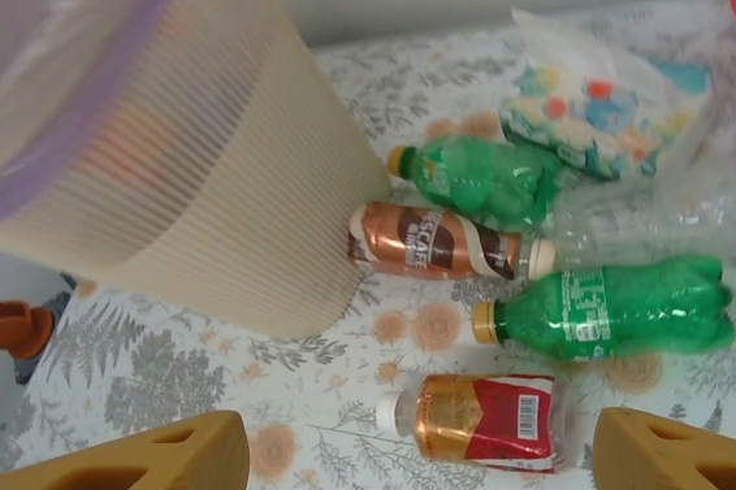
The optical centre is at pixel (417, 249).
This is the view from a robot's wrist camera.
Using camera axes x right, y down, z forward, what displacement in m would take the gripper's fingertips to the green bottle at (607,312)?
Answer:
(0.115, 0.004, 0.215)
